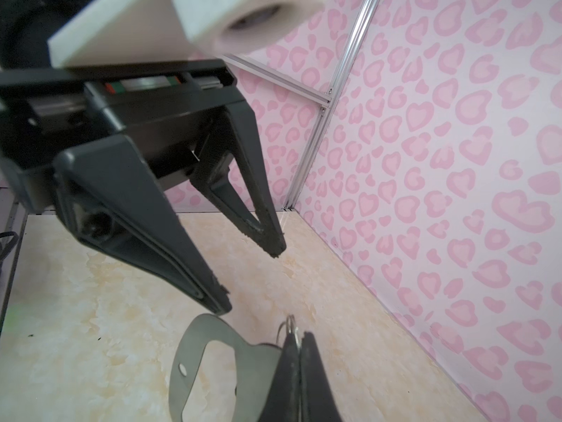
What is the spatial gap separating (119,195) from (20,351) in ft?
1.341

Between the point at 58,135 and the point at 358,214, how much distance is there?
2.408 feet

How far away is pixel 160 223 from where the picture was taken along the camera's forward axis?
9.2 cm

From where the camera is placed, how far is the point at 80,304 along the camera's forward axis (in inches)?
15.61

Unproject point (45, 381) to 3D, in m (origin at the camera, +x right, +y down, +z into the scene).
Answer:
(-0.288, 0.196, 0.312)

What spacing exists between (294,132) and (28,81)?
31.35 inches

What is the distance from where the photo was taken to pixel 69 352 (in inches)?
13.49

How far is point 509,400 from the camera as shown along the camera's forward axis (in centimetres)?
45.7

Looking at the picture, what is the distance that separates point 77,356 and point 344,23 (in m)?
0.942

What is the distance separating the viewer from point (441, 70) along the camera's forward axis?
56.8 centimetres

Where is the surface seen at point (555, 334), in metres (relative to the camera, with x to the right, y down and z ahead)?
(0.523, 0.220, 0.409)

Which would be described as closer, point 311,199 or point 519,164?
point 519,164

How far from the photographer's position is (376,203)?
70.0 centimetres

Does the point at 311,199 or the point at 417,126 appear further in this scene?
the point at 311,199

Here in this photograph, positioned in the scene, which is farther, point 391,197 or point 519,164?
point 391,197

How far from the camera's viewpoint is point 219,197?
0.512 ft

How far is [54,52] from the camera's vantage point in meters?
0.086
